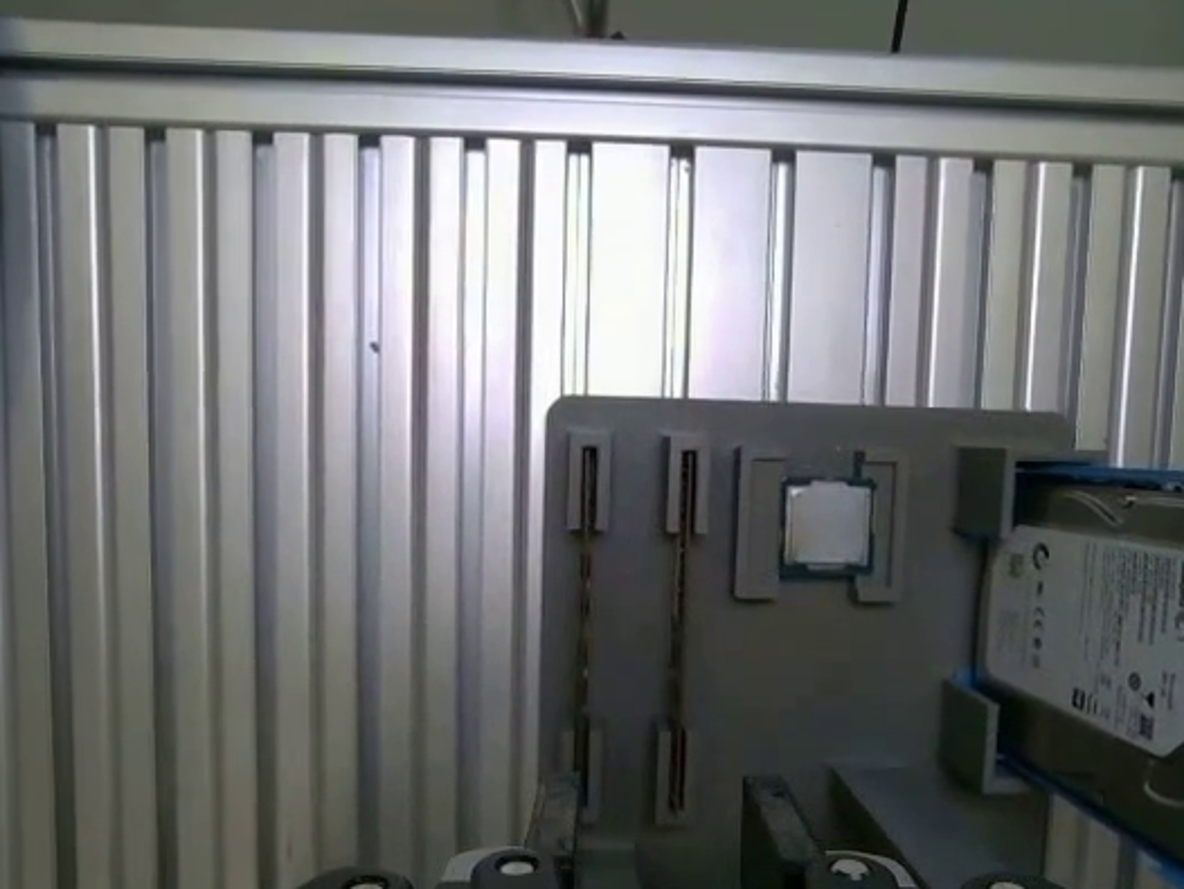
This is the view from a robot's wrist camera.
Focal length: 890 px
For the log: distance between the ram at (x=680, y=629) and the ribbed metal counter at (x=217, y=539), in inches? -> ~7.2 inches
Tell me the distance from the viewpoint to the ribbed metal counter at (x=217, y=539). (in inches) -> Its depth is about 13.6 inches.
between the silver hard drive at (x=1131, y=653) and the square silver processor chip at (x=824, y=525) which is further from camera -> The square silver processor chip is deeper.
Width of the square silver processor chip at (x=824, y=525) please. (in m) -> Something like 0.033 meters.
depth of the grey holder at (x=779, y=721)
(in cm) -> About 35.1 centimeters from the camera.
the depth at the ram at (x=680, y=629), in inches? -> 13.5 inches from the camera.
